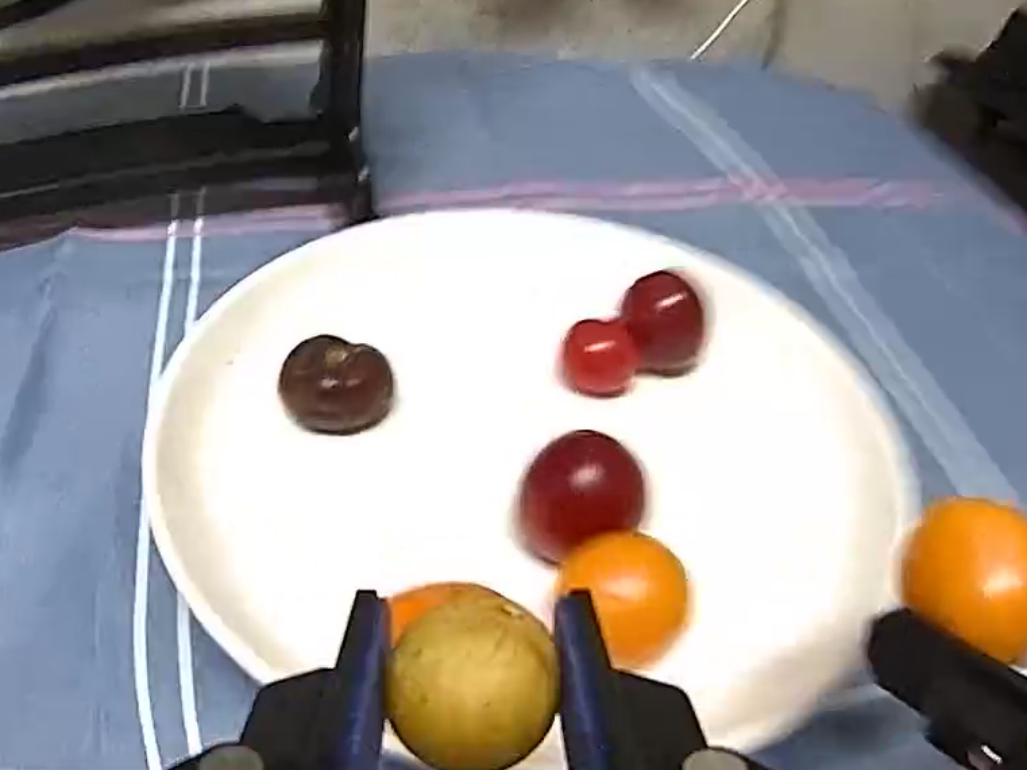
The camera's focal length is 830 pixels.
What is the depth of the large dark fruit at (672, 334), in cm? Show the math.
Actual span ≈ 4.0 cm
Endpoints: (644, 276), (689, 367)
Span in the image = √((689 - 644)² + (367 - 276)²) = 102 px
Depth = focal length · actual span / span in the image = 830 · 4.0 / 102 = 32.5 cm
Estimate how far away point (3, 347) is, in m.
0.312
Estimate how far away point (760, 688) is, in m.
0.215
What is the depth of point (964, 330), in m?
0.361
